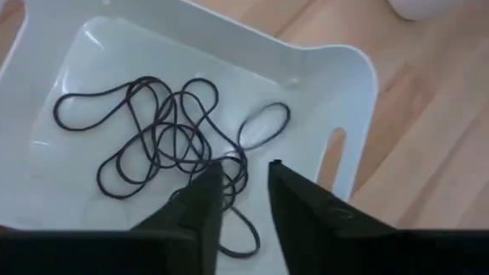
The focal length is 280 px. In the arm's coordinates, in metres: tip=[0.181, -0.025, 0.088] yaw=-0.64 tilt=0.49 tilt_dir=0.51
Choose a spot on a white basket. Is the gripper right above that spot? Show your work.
White basket: at (22, 164)
Where the gripper would land: (207, 163)
Error right in the picture ~ -0.124 m
Error up in the picture ~ 0.000 m
Picture right, in the arm's axes = (cos(yaw), sin(yaw)) = (cos(-0.64), sin(-0.64)) = (0.802, -0.597)
Picture up, in the arm's axes = (-sin(yaw), cos(yaw)) = (0.597, 0.802)
Move = error right * picture right + error up * picture up = -0.124 * (0.802, -0.597) + 0.000 * (0.597, 0.802) = (-0.099, 0.074) m
Target = tip + move = (0.181, -0.025) + (-0.099, 0.074) = (0.082, 0.049) m
Distance to move = sqrt((-0.099)**2 + 0.074**2) = 0.124 m
Lined up (within 0.02 m)? 0.124 >= 0.02, so no
